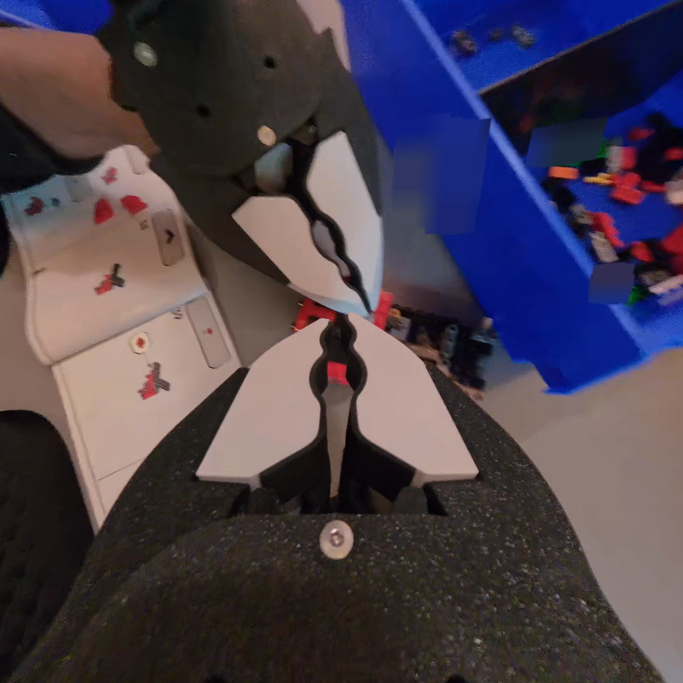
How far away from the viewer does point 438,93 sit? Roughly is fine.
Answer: I'd estimate 13 cm.
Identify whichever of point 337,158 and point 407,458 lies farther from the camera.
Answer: Point 337,158 is the more distant one.
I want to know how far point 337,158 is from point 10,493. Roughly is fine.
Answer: It's about 28 cm.
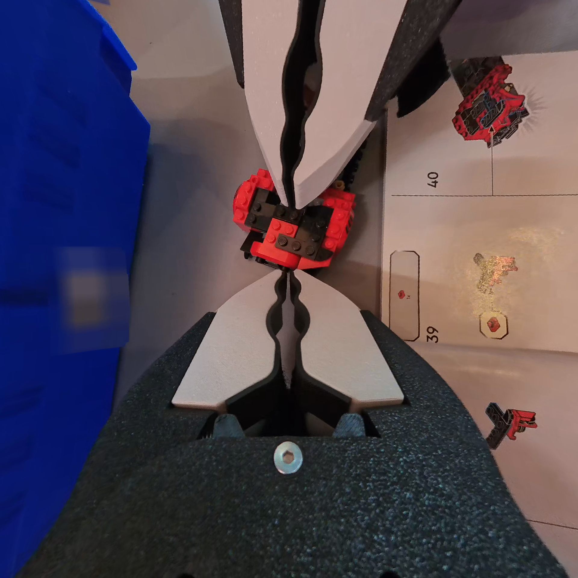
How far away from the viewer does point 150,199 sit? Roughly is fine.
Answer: I'd estimate 18 cm.
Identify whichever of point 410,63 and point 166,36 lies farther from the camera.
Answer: Point 166,36 is the more distant one.
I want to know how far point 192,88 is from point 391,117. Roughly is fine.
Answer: It's about 15 cm.
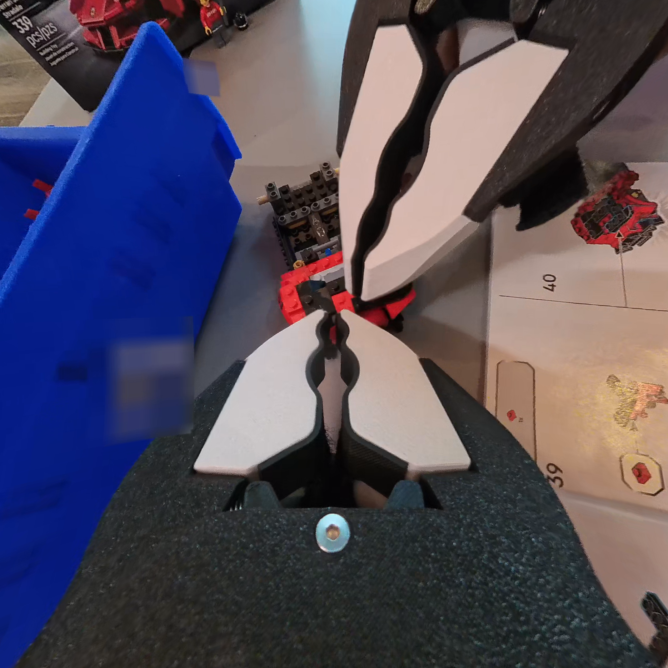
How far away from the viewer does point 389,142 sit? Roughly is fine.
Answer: I'd estimate 10 cm.
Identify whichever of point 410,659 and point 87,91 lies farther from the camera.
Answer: Point 87,91 is the more distant one.
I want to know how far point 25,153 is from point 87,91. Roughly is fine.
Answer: It's about 15 cm.
